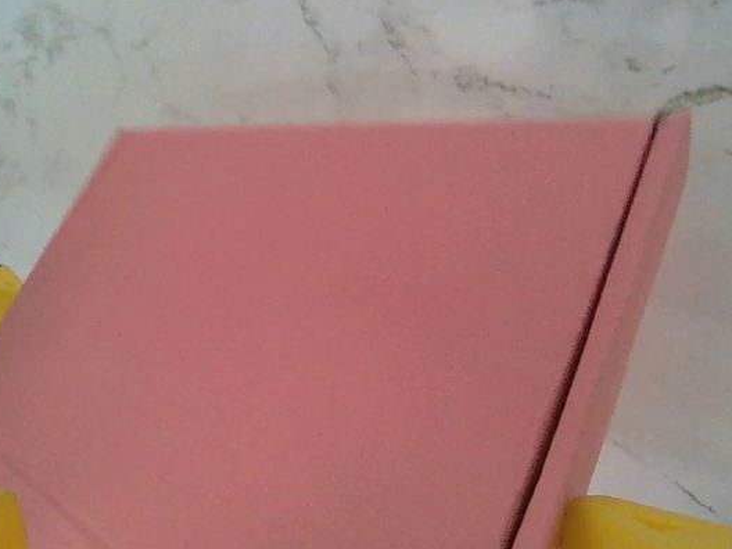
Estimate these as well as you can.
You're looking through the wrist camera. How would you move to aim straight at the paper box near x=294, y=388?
Just 0.0cm right and 1.2cm up.
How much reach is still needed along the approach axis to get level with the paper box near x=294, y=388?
The paper box near x=294, y=388 is 2.4cm ahead.
